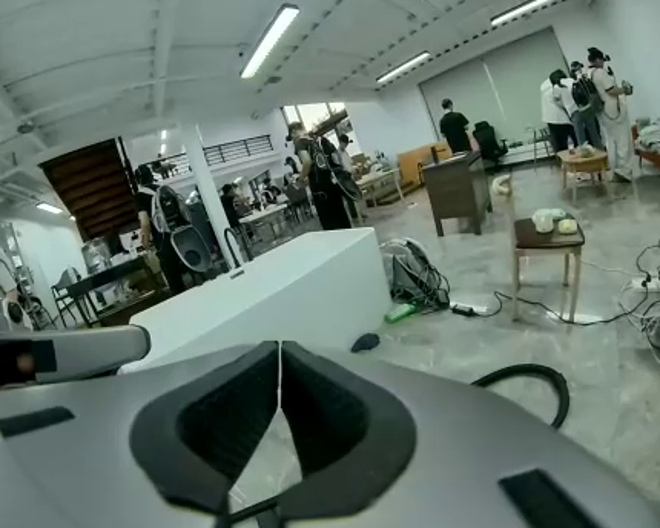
The picture puts point (482, 146) at a depth of 4.5 meters.
The straight-line distance between point (455, 309) and point (482, 281) is 0.4 meters.
Behind point (455, 309), at a greater camera distance, sits point (102, 283), by 0.5 meters.
